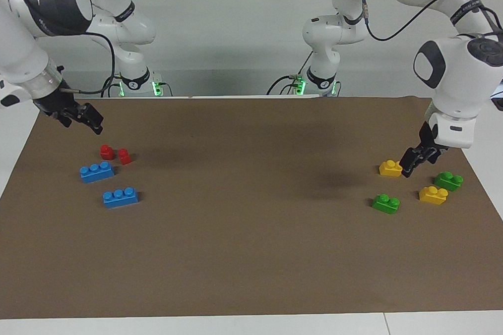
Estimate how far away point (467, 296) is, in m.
0.825
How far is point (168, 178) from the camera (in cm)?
101.9
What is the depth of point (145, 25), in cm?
108.9
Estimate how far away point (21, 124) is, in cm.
113.7
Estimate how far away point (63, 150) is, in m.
1.082
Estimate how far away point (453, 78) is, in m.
0.583
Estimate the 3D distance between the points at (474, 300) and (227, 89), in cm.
162.3
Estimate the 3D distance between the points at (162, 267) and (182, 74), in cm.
136.1
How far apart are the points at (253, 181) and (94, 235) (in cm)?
51.8
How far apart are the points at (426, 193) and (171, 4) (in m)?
1.412
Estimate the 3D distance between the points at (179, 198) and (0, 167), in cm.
62.2
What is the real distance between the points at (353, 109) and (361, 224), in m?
0.496
